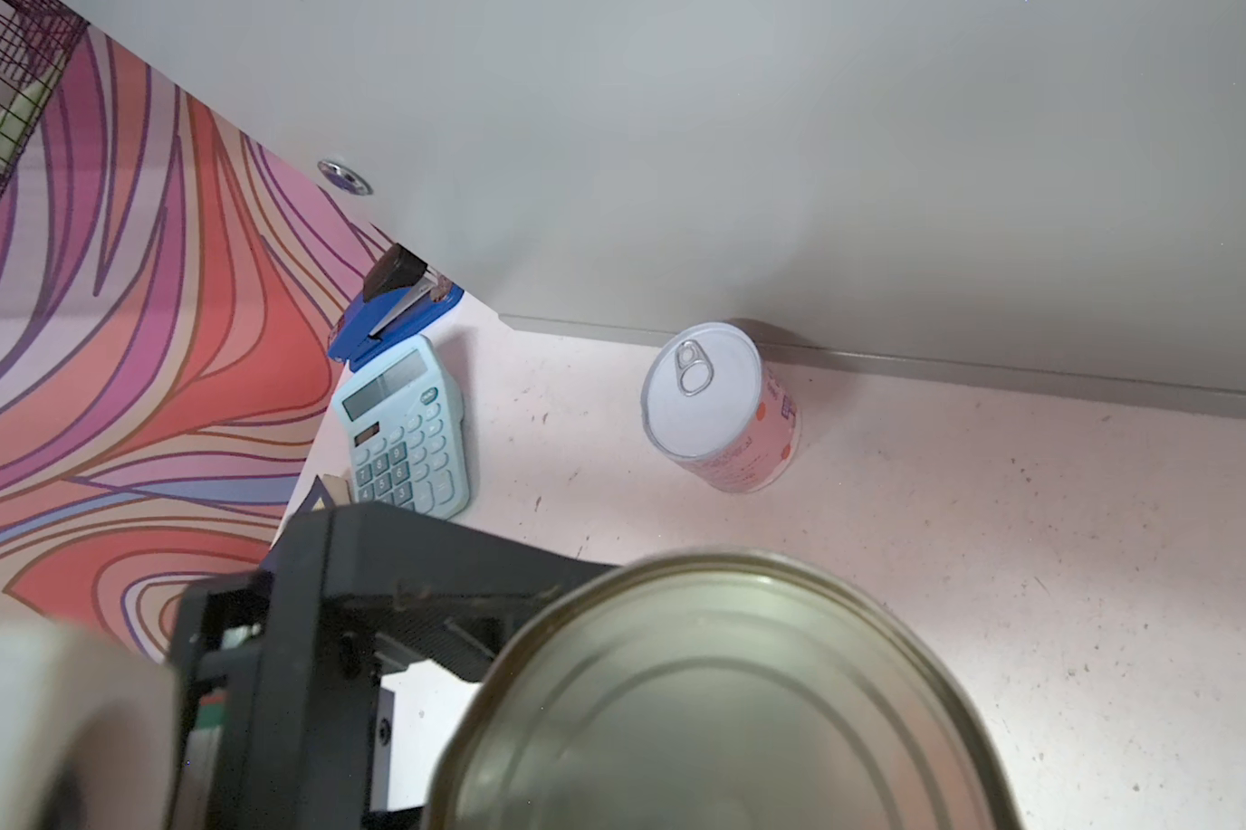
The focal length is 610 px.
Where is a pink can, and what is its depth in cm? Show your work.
Location: (717, 407)
Edges: (668, 342), (765, 485)
Apparent span = √((765 − 668)² + (485 − 342)²) = 173 px
Actual span ≈ 9.4 cm
Depth = focal length × actual span ÷ apparent span = 610 × 9.4 ÷ 173 = 33.1 cm
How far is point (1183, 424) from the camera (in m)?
0.27
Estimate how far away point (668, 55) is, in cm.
18.4
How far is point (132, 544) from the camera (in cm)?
56.9
